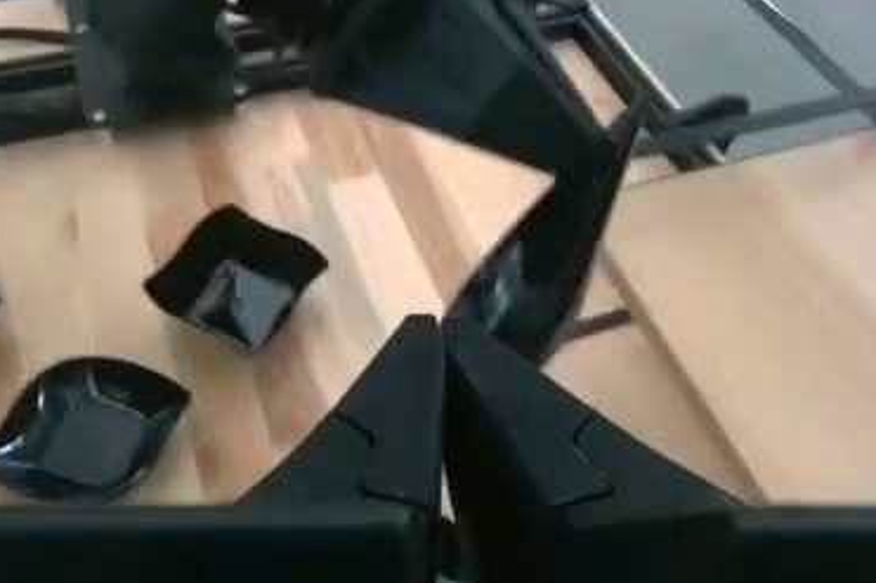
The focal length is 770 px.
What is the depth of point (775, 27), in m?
2.05
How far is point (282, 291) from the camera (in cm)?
49.6
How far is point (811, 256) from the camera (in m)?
0.37
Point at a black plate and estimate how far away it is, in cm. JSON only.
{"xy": [74, 447], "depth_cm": 41.8}
